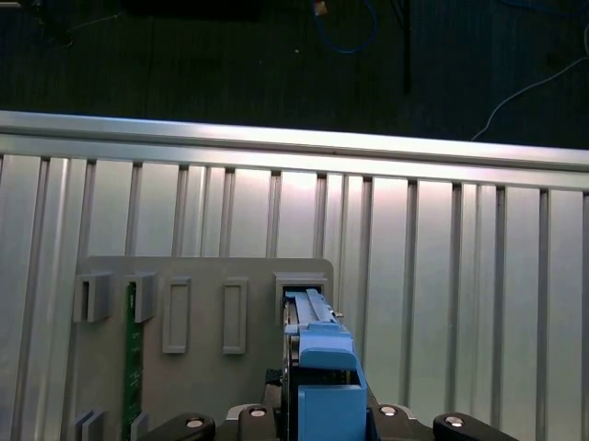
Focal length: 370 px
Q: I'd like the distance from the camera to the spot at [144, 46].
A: 1158 mm.
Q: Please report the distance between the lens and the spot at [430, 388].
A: 307 mm.
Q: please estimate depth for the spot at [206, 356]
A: 290 mm.
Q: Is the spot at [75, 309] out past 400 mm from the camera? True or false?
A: False.
